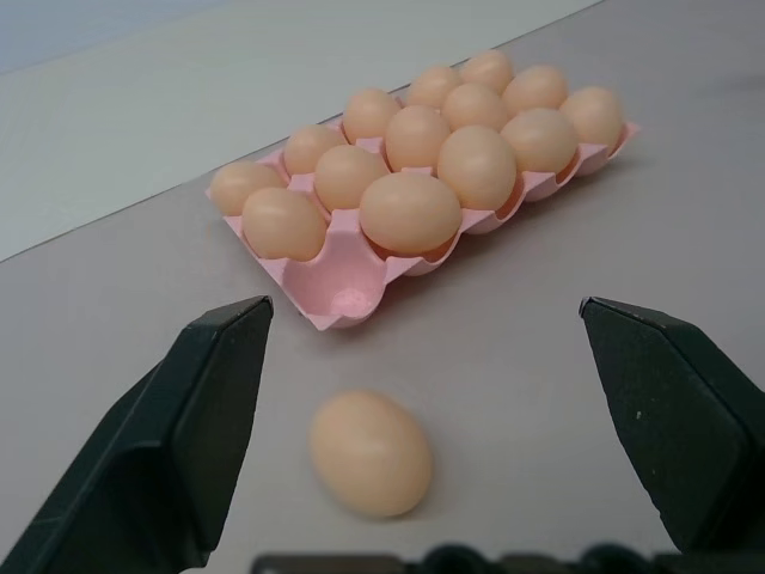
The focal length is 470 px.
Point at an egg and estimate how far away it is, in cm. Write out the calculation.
Location: (369, 452)
Edges: (330, 398), (413, 507)
Size in the image = √((413 - 330)² + (507 - 398)²) = 137 px
Physical size ≈ 4.7 cm
Distance from the camera = focal length · physical size / size in the image = 470 · 4.7 / 137 = 16.1 cm
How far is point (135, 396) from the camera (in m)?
0.065
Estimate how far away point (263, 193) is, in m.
0.232
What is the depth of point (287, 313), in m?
0.240
